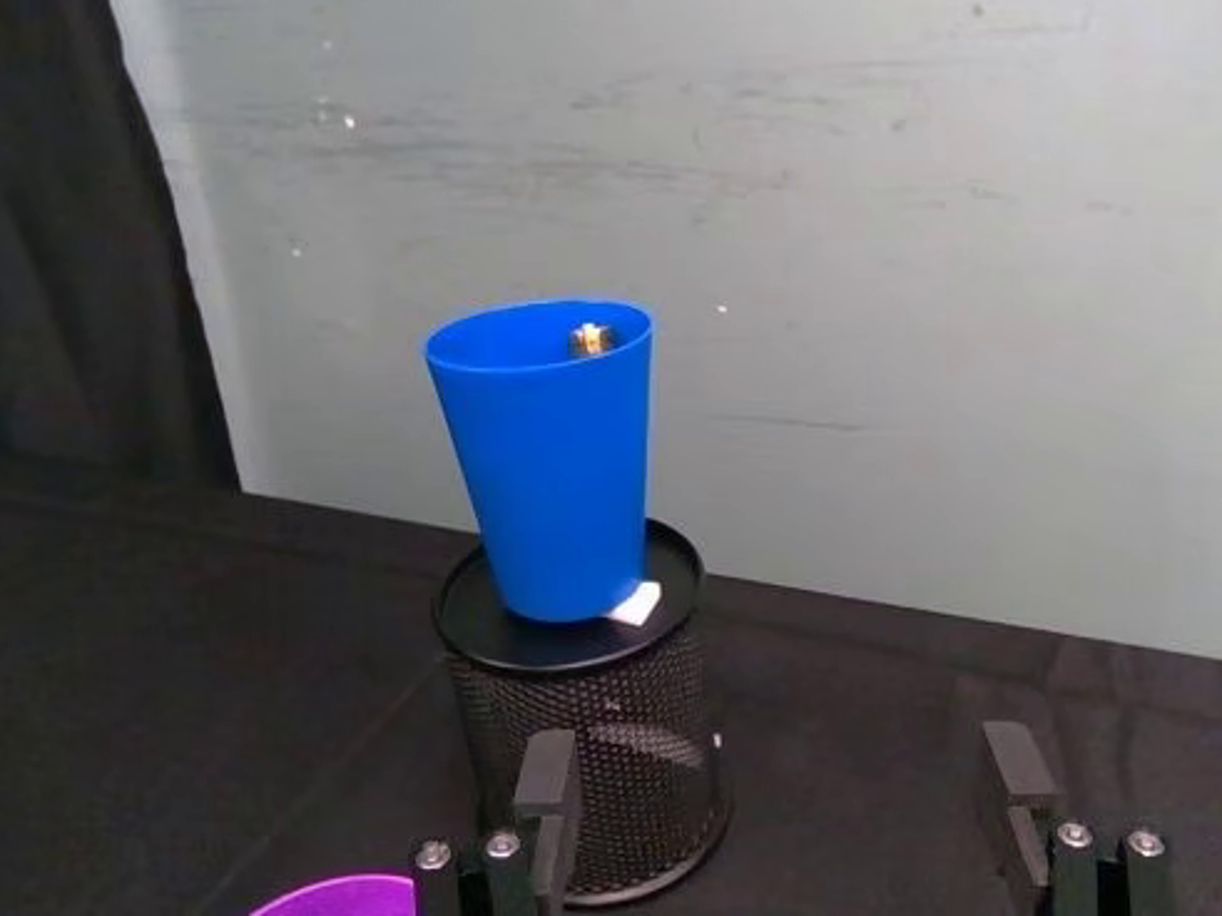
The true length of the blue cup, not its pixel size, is four inches.
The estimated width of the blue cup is two inches.
